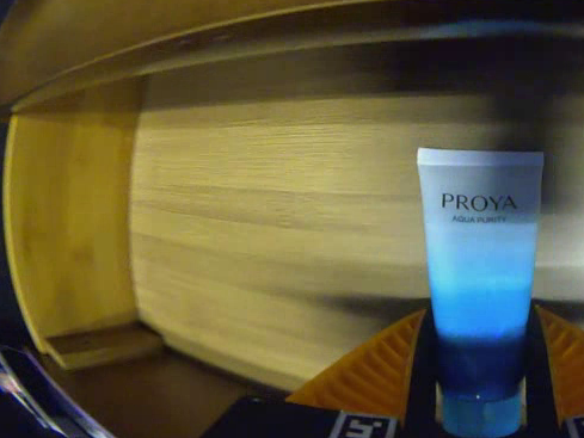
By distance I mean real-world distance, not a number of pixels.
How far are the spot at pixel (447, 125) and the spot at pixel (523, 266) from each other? ~0.065 m
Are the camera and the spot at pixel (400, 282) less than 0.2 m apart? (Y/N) Y
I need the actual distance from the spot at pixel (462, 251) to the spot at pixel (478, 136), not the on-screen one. ~0.051 m
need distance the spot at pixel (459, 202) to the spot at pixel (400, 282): ~0.064 m
